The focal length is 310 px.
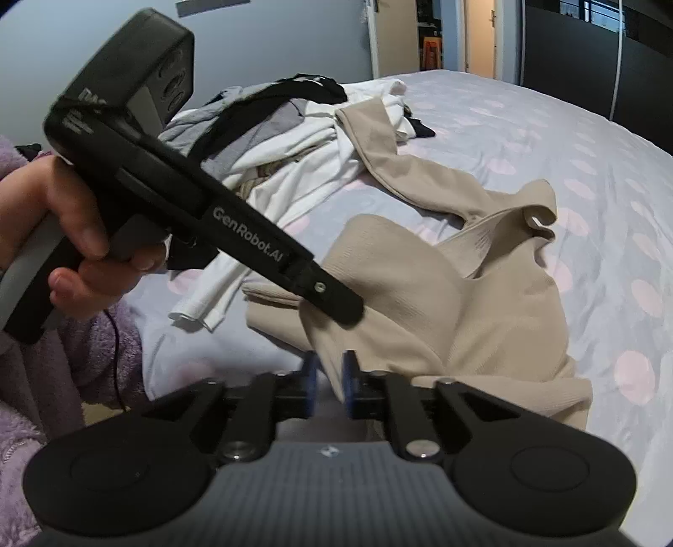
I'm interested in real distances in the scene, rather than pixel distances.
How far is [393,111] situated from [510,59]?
2063 mm

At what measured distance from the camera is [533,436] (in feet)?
0.170

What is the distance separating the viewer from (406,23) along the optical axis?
182.2cm

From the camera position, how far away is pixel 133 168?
0.320ft

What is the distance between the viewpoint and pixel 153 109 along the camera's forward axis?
0.122 m

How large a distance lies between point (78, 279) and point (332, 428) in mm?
209

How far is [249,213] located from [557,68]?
2589 mm

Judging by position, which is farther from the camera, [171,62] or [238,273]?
[238,273]

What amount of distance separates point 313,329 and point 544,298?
0.226 meters

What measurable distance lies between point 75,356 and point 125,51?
297mm

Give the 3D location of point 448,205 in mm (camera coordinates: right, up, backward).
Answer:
(153, 100, -386)

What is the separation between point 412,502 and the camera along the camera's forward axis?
4.0 cm

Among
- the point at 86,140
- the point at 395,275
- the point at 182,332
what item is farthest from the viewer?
the point at 182,332

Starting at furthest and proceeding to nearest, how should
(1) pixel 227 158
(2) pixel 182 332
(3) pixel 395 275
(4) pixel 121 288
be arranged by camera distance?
(1) pixel 227 158 > (2) pixel 182 332 > (3) pixel 395 275 > (4) pixel 121 288

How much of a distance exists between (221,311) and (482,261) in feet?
0.925

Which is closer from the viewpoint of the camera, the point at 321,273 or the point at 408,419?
the point at 408,419

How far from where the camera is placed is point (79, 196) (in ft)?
0.329

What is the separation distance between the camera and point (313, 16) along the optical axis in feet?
4.711

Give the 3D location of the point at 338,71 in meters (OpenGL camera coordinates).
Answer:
(0.042, 1.439, -1.802)

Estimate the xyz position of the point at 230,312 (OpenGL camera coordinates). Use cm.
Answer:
(-11.2, -3.4, -33.4)

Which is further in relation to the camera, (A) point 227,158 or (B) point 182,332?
(A) point 227,158

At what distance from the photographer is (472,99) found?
2.828ft

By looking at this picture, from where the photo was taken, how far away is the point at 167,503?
0.036 metres
